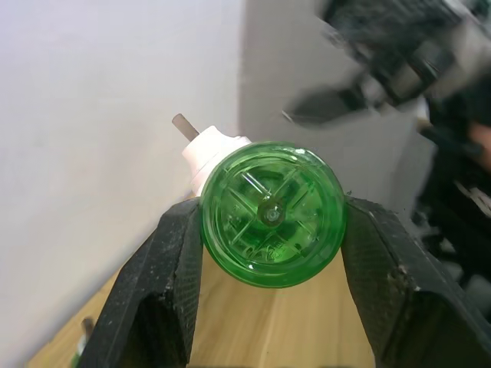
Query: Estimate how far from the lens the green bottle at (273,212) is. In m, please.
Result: 0.095 metres
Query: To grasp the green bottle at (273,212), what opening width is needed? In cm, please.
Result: 4.3 centimetres
